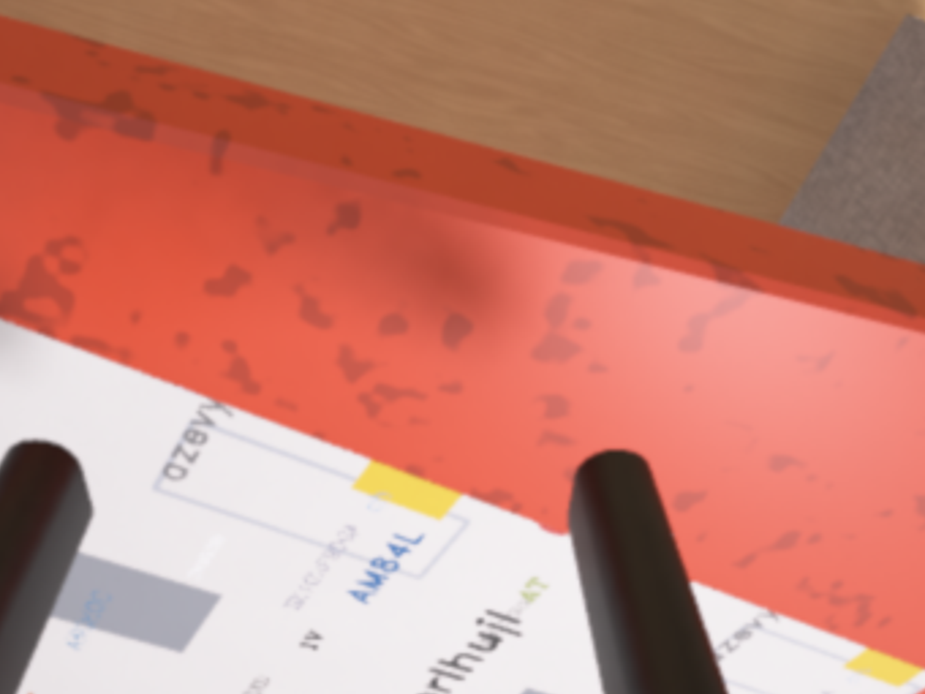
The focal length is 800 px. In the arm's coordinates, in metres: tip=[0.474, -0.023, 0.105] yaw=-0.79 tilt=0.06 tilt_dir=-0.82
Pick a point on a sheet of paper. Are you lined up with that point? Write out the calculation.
Sheet of paper: at (194, 659)
Spot straight below the gripper: (334, 373)
Error right in the image ≈ -0.032 m
Error up in the image ≈ -0.079 m
Image right, in the arm's axes = (cos(yaw), sin(yaw)) = (cos(-0.79), sin(-0.79)) = (0.704, -0.710)
Image up, in the arm's axes = (-sin(yaw), cos(yaw)) = (0.710, 0.704)
Move = error right × image right + error up × image up = -0.032 × (0.704, -0.710) + (-0.079) × (0.710, 0.704) = (-0.079, -0.033) m
New position = tip + move = (0.474, -0.023) + (-0.079, -0.033) = (0.395, -0.056) m
Distance to move = √((-0.079)² + (-0.033)²) = 0.086 m
Lined up (within 0.02 m)? 0.086 ≥ 0.02, so no
